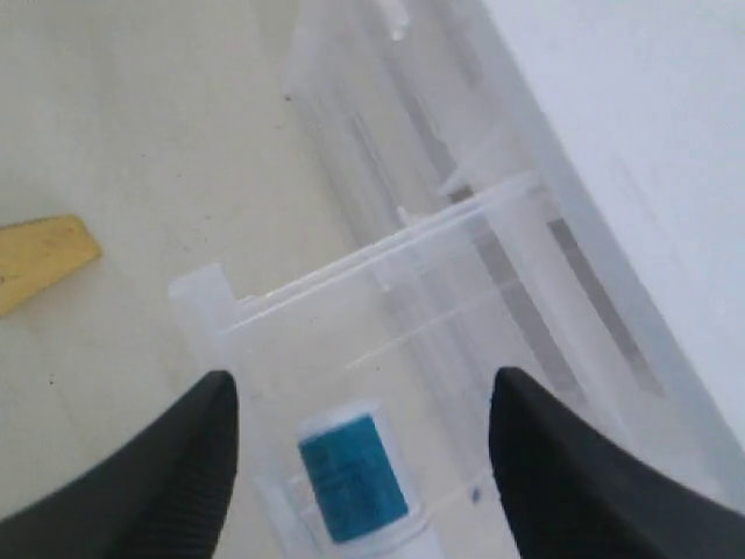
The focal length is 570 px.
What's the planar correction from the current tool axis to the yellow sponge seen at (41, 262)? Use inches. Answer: Shift 8 in to the left and 2 in down.
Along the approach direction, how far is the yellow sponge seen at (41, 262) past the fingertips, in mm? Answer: 231 mm from the fingertips.
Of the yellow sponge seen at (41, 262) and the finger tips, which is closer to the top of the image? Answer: The yellow sponge seen at (41, 262) is closer to the top edge than the finger tips.
